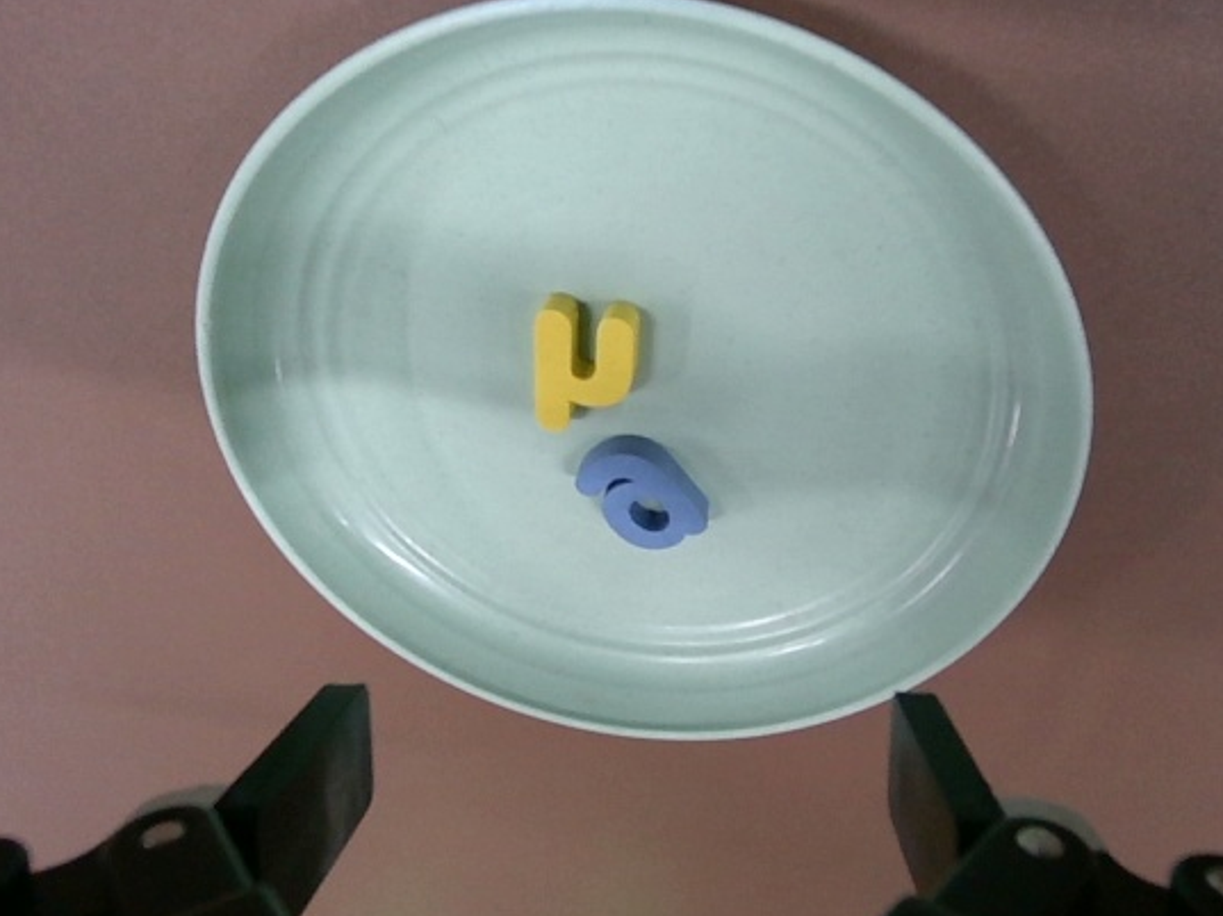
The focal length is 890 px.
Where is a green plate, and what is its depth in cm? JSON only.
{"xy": [864, 233], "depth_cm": 18.7}
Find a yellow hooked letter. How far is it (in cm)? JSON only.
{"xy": [556, 365], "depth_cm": 20.4}
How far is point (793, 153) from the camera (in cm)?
17.9
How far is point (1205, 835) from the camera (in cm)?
30.1
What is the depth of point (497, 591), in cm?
25.5
